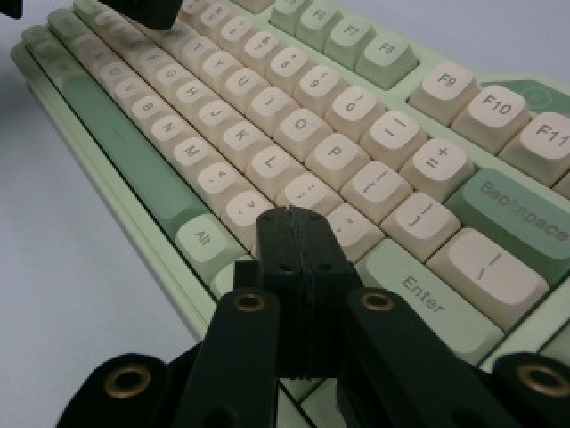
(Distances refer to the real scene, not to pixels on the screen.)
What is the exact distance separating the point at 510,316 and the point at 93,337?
14.4 centimetres

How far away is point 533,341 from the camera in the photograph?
4.21 inches

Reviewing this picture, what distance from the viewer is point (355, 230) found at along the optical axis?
4.95 inches

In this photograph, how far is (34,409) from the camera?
0.449 ft

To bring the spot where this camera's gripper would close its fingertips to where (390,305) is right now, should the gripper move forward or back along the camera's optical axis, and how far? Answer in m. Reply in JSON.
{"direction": "back", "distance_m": 0.043}

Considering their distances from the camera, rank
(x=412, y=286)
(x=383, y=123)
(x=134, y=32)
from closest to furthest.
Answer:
(x=412, y=286), (x=383, y=123), (x=134, y=32)

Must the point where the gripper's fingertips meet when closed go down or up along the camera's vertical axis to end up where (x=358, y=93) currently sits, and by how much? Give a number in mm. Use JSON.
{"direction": "up", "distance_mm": 52}

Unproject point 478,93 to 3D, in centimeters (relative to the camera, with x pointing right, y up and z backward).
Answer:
(6.8, 4.3, -14.2)

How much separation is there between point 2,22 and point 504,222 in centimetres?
37.4

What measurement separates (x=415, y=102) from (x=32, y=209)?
0.18m

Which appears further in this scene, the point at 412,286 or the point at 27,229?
the point at 27,229

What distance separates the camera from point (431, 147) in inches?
5.22

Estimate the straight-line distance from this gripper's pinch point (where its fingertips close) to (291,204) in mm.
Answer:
24

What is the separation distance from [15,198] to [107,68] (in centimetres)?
8.4

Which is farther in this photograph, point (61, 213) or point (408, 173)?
point (61, 213)

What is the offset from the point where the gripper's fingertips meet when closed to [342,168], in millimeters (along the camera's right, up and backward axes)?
(20, 22, -25)

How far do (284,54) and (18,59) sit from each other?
171 mm

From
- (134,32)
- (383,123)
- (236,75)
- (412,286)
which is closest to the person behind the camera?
(412,286)

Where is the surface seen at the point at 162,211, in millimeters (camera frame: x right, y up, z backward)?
(-46, 1, -142)

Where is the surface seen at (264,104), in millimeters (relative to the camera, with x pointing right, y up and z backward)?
(-9, 45, -159)

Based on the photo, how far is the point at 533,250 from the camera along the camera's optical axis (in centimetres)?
11.2

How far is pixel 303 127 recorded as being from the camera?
0.15 m

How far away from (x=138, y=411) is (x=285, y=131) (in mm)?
119

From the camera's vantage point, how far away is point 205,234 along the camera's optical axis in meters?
0.13

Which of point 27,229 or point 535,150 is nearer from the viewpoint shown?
point 535,150

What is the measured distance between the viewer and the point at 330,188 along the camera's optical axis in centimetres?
13.8

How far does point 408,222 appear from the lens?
124 millimetres
